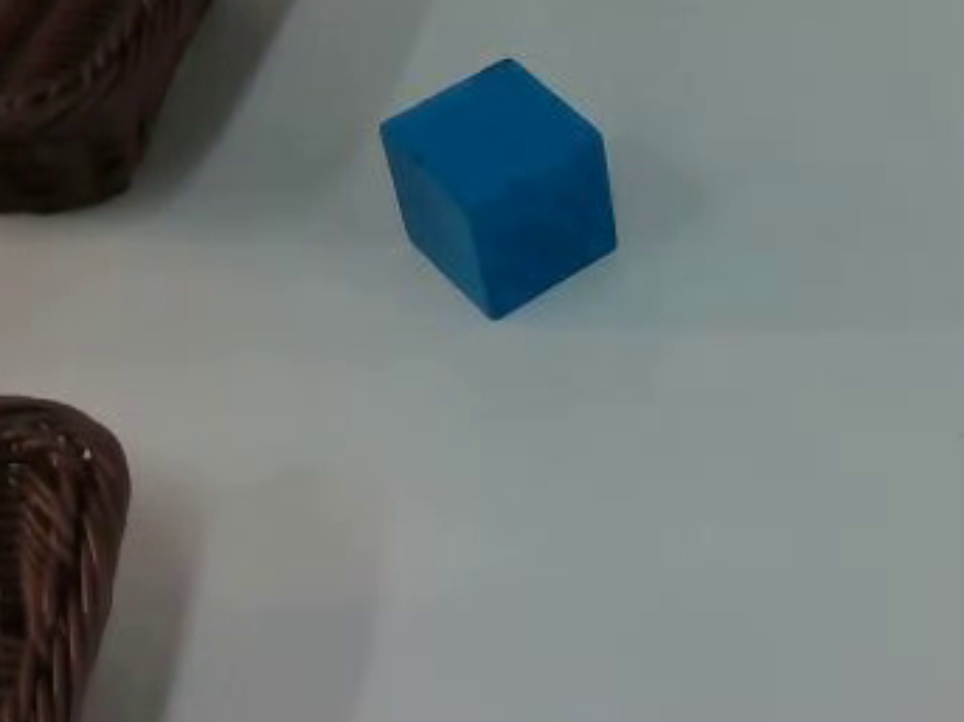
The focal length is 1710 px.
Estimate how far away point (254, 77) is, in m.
0.609
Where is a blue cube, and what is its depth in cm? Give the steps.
Position in the image: (498, 186)
Edge pixels: (450, 84), (559, 284)
Size in pixels = sqrt((559 - 450)**2 + (284 - 84)**2) = 228 px
Actual size ~ 6.9 cm
Distance = focal length * actual size / size in pixels = 1710 * 6.9 / 228 = 51.8 cm
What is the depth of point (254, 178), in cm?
57.4
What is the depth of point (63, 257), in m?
0.555
